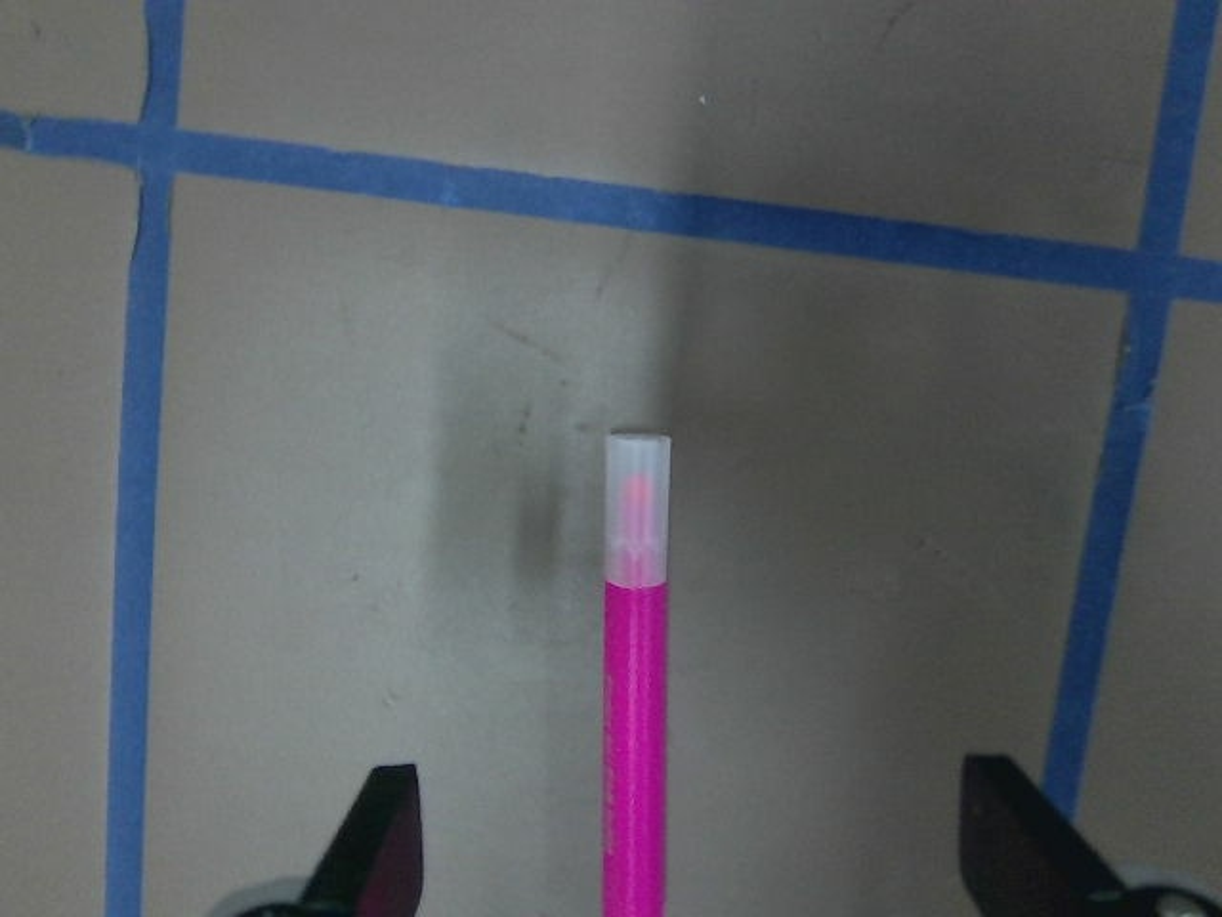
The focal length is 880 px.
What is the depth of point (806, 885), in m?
0.219
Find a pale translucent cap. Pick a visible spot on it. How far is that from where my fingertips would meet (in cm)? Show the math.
Where the fingertips would meet: pixel (684, 778), depth ≈ 16.0 cm
Pale translucent cap: pixel (638, 457), depth ≈ 19.5 cm
Ahead = object depth - fingertip depth = 19.5 - 16.0 = 3.5 cm
Right of the fingertips ≈ -0.8 cm
Down from the fingertips ≈ -5.8 cm
Total distance = √(ahead² + right² + down²) = √(3.5² + (-0.8)² + (-5.8)²) = 6.8 cm
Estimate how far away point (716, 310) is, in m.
0.197
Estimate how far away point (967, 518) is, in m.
0.205
